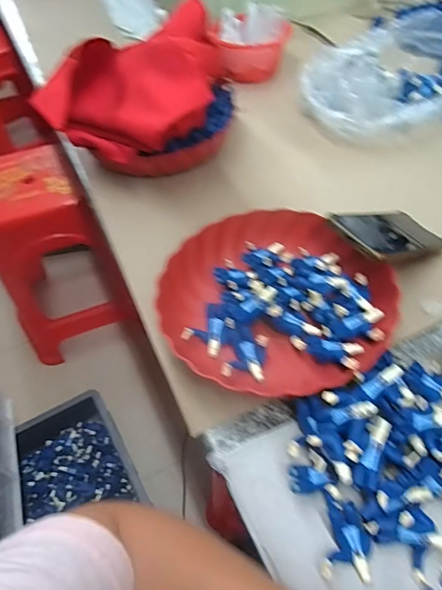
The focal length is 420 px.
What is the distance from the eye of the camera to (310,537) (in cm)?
31.9

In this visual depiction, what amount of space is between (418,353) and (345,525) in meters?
0.197

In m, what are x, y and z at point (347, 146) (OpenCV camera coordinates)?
(0.211, -0.240, 0.706)

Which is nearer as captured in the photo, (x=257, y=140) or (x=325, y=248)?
(x=325, y=248)

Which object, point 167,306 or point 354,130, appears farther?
point 354,130

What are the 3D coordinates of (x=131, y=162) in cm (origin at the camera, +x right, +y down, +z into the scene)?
(-12.0, -17.7, 61.0)

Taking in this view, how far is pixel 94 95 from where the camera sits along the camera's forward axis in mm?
595

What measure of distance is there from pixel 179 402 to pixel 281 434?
4.19 inches

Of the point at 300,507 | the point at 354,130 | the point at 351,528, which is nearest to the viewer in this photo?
the point at 351,528

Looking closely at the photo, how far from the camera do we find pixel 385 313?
0.420 meters

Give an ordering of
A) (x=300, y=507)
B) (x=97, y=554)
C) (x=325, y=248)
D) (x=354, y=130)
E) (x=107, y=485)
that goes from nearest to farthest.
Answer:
(x=97, y=554)
(x=300, y=507)
(x=325, y=248)
(x=354, y=130)
(x=107, y=485)

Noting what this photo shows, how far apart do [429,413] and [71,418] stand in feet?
3.308

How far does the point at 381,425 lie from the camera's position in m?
0.326

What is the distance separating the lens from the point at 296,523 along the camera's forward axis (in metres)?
0.327

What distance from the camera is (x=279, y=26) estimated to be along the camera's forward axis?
0.785 metres

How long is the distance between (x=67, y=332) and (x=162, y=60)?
930 millimetres

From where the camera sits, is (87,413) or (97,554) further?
(87,413)

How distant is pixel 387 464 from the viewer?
1.048ft

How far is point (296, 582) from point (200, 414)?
16.6 cm

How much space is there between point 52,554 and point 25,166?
3.787 feet

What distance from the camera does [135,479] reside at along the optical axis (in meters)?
0.966

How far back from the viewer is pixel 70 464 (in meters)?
1.001

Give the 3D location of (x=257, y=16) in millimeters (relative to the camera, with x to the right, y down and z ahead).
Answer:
(70, -494, 808)
